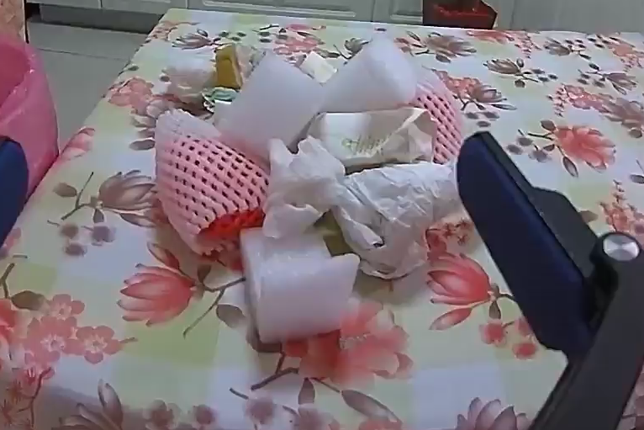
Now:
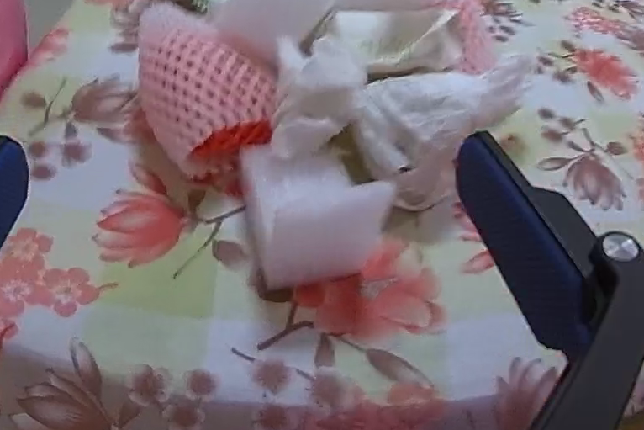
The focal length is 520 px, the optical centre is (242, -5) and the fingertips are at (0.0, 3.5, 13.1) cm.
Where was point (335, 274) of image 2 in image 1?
[318, 331]
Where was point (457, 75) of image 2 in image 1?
[425, 164]
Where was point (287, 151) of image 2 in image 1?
[277, 233]
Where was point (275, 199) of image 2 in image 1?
[263, 269]
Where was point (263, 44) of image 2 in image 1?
[258, 144]
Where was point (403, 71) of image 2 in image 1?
[377, 163]
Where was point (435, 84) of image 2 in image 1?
[402, 173]
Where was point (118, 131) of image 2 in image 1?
[138, 217]
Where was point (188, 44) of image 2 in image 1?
[196, 146]
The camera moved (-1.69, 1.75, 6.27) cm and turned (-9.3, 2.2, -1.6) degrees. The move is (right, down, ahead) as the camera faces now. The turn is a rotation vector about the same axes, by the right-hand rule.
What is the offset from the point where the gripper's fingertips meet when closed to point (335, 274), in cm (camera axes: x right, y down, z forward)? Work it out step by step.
In image 1: (318, 331)
Lens distortion: too large to triangulate
Estimated depth: about 22.9 cm
Right of the camera: about 4.6 cm
Down from the camera: about 13.9 cm
Offset = (right, down, depth) - fingertips = (4.6, 13.9, 22.9) - (0.0, 3.5, 13.1) = (4.6, 10.4, 9.8) cm
Between the fingers? no
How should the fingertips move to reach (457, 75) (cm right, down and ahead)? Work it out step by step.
In image 1: (425, 164)
Lens distortion: large, but it has little effect on this depth
Corrected for the turn = (425, 164) rotated by (9.3, -2.2, 1.6) degrees = (393, 78)
Parallax in x = 393 - 457 = -64 px
Pixels from centre = 393 - 242 = 151 px
Depth = (focal length * move right - pixels from centre * move ahead) / parallax = (520 * (-1.69) - 151 * 6.27) / (-64) = (-878.8 - 946.77) / (-64) = -1825.57 / (-64) = 28.5 cm
Right of the camera: about 12.7 cm
Down from the camera: about 4.7 cm
Offset = (right, down, depth) - fingertips = (12.7, 4.7, 28.5) - (0.0, 3.5, 13.1) = (12.7, 1.2, 15.4) cm
Between the fingers? no
